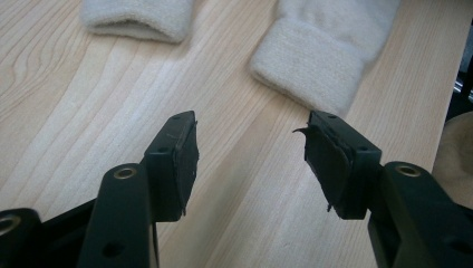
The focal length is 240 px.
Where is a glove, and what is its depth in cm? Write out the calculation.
Location: (326, 37)
Edge pixels: (278, 17), (369, 61)
Size in pixels = √((369 − 278)² + (61 − 17)²) = 101 px
Physical size ≈ 7.6 cm
Depth = focal length × physical size ÷ size in pixels = 240 × 7.6 ÷ 101 = 18.1 cm
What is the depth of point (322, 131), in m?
0.092
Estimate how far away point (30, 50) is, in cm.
16.2
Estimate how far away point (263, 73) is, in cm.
16.4
